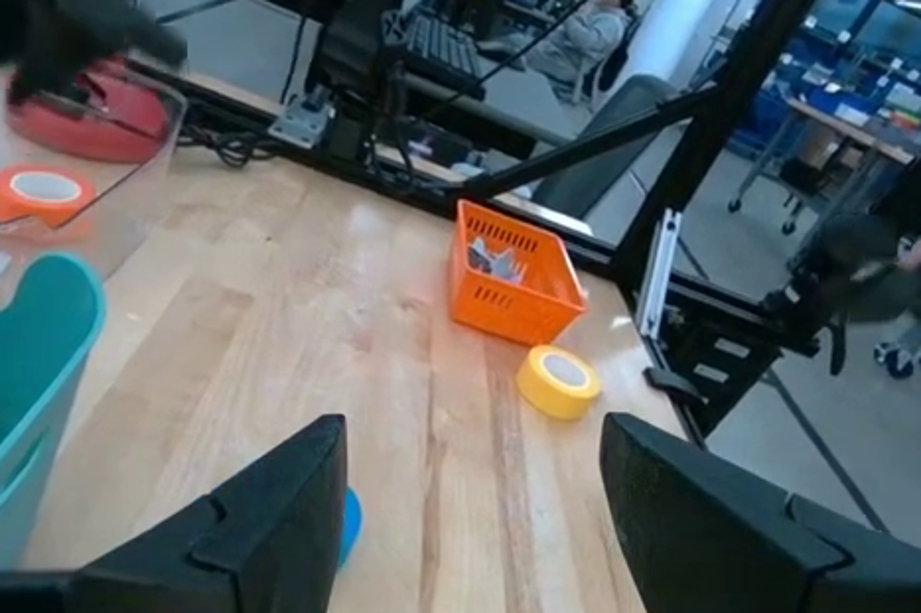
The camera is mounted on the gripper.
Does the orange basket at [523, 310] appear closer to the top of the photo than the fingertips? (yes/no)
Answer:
Yes.
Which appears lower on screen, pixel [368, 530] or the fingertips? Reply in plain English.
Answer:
Pixel [368, 530] is lower in the picture.
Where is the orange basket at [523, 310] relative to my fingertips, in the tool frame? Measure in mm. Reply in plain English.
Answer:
It's 79 millimeters right, 115 millimeters down and 404 millimeters forward.
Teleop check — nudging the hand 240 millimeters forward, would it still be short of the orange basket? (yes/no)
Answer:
yes
